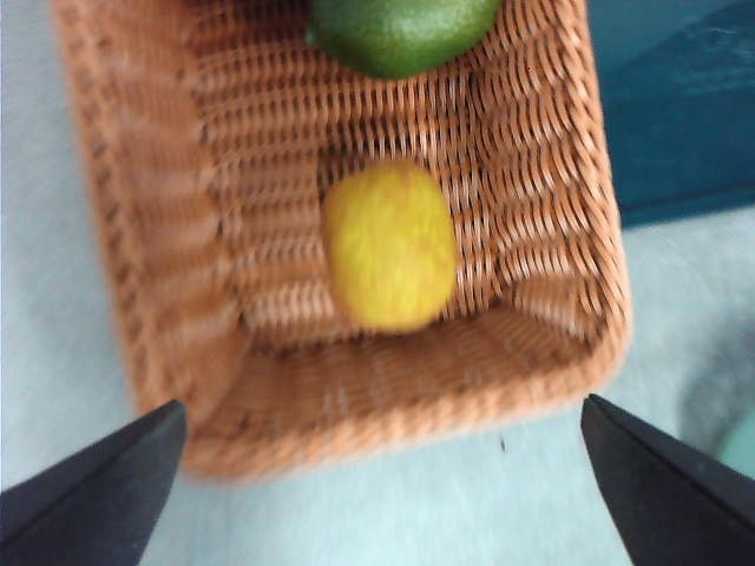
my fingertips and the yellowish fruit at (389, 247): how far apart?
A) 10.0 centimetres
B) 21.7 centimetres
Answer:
A)
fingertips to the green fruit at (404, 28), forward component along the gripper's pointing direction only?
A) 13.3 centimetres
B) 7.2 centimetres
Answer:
A)
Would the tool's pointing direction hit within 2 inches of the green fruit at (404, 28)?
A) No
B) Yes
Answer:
A)
